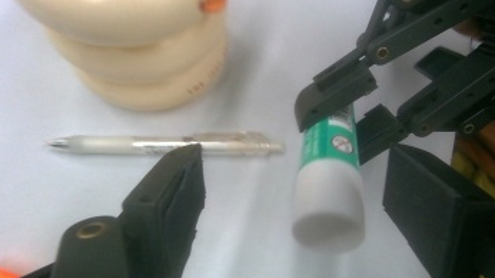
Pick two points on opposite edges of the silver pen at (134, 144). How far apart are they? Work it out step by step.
True size ≈ 14.6 cm
Edge pixels: (47, 144), (281, 144)
Size in pixels = 281 - 47 = 234 px
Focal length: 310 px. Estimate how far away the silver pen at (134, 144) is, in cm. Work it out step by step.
Distance = focal length × true size / size in pixels = 310 × 14.6 / 234 = 19.3 cm
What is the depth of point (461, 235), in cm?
6.8
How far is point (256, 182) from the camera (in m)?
0.20
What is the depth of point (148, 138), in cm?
19.8
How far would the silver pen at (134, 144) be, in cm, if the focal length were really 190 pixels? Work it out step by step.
Distance = focal length × true size / size in pixels = 190 × 14.6 / 234 = 11.9 cm
